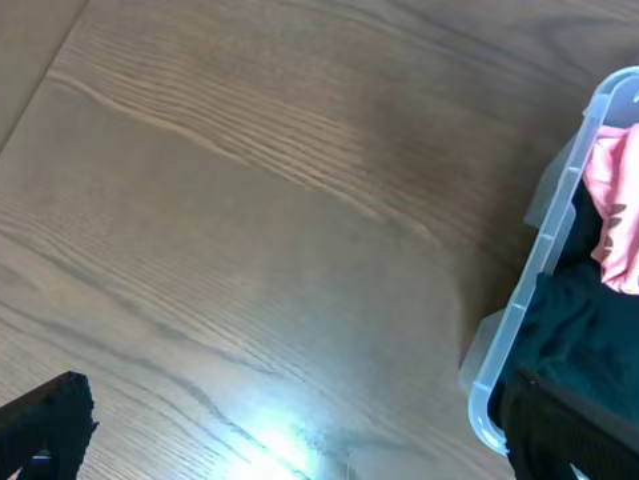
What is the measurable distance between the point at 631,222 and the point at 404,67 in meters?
0.27

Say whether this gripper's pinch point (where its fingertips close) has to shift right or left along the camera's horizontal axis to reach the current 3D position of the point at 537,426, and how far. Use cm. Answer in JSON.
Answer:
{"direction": "right", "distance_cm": 4.6}

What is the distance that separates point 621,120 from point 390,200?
196 mm

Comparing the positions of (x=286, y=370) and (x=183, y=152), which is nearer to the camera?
(x=286, y=370)

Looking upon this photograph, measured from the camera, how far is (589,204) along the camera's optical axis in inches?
13.37

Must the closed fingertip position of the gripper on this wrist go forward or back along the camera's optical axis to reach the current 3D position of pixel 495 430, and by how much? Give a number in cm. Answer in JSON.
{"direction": "forward", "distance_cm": 18.5}

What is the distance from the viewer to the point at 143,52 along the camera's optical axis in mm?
505

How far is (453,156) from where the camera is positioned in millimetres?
451

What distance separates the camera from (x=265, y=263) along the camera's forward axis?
17.57 inches

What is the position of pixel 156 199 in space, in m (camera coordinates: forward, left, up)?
(0.469, 0.182, 0.045)

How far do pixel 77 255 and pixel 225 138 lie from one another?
8.34 inches

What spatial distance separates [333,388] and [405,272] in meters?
0.13

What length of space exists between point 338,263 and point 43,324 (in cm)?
33.2

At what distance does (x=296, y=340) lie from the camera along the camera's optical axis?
43.0 centimetres

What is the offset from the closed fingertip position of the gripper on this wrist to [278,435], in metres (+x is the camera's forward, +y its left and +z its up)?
(0.320, 0.031, -0.155)

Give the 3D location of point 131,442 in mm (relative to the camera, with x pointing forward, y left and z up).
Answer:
(423, 192, -205)

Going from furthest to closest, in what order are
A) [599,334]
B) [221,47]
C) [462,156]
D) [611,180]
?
[221,47] → [462,156] → [611,180] → [599,334]

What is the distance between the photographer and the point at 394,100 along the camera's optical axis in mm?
467

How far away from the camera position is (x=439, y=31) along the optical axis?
47.8 cm

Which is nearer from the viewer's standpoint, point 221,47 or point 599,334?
point 599,334

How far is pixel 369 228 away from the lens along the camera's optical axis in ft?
1.46

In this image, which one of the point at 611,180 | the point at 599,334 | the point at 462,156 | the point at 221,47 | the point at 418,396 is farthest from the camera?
the point at 221,47

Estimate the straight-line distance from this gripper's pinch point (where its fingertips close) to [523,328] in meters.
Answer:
0.25

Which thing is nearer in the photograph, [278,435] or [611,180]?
[611,180]

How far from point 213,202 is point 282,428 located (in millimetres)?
242

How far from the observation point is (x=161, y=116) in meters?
0.49

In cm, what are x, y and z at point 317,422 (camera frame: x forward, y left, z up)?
(41.4, 0.3, -17.4)
